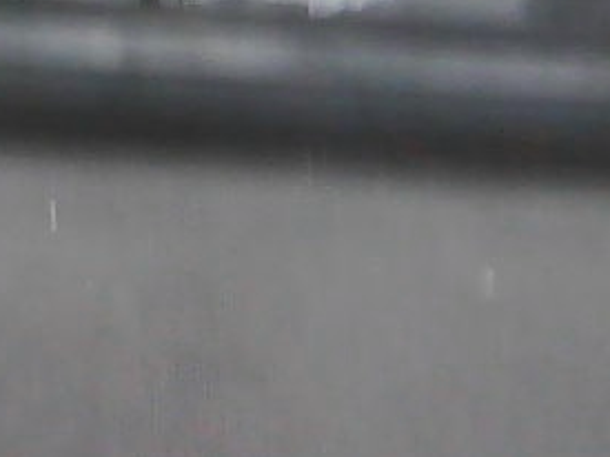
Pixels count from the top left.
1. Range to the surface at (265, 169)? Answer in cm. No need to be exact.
It's about 87 cm away.
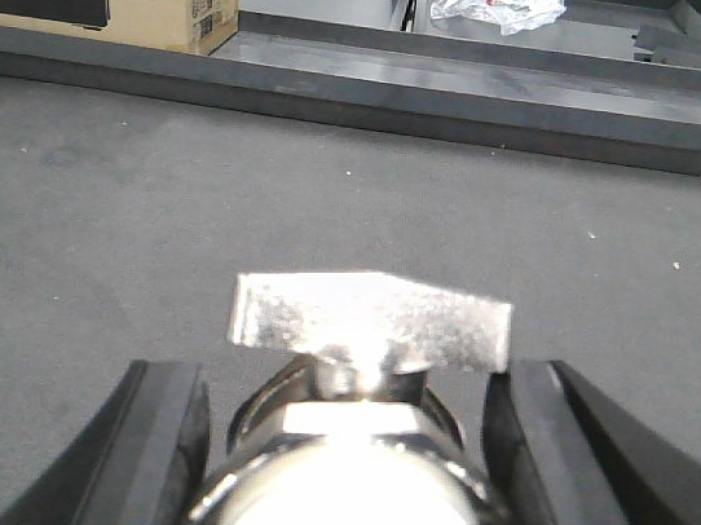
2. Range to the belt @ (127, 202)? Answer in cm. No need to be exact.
It's about 74 cm away.
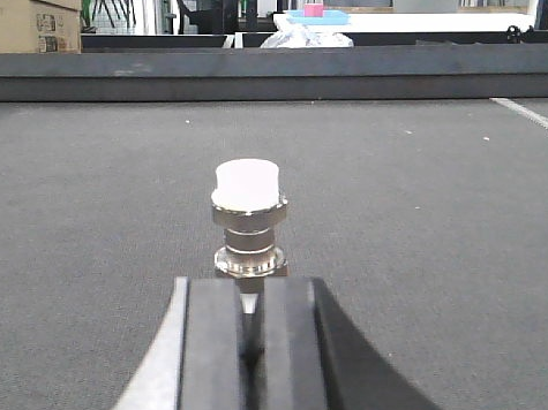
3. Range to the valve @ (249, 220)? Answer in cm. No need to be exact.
It's about 36 cm away.
